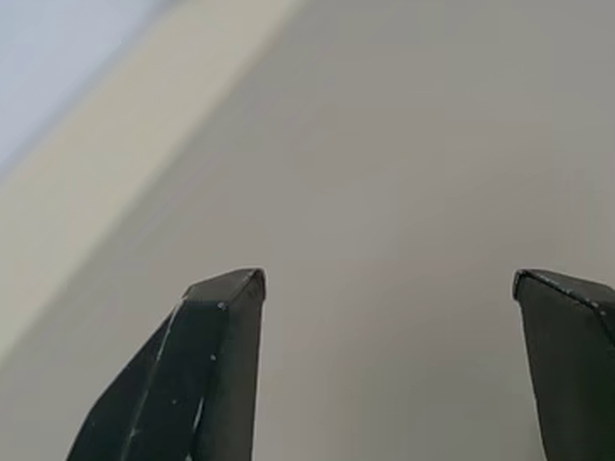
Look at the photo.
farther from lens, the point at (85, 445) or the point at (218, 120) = point at (218, 120)
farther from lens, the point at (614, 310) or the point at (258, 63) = point at (258, 63)
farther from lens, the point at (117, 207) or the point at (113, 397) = point at (117, 207)
